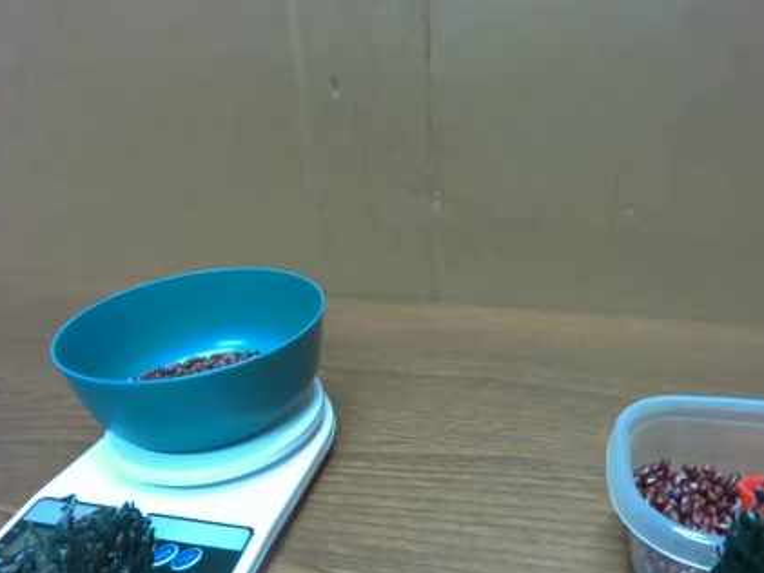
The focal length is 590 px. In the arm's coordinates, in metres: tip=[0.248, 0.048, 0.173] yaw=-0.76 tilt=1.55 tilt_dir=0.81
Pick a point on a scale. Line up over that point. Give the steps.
Scale: pixel (216, 497)
Going straight down, the gripper lands: below the picture
Error right in the picture ≈ -0.135 m
Error up in the picture ≈ 0.193 m
Picture right, in the arm's axes = (cos(yaw), sin(yaw)) = (cos(-0.76), sin(-0.76)) = (0.725, -0.689)
Picture up, in the arm's axes = (-sin(yaw), cos(yaw)) = (0.689, 0.725)
Move = error right · picture right + error up · picture up = -0.135 · (0.725, -0.689) + 0.193 · (0.689, 0.725) = (0.035, 0.233) m
Goal = tip + move = (0.248, 0.048) + (0.035, 0.233) = (0.283, 0.281) m
Distance to move = √(0.035² + 0.233²) = 0.236 m
Lined up already (within 0.02 m)? 0.236 ≥ 0.02, so no
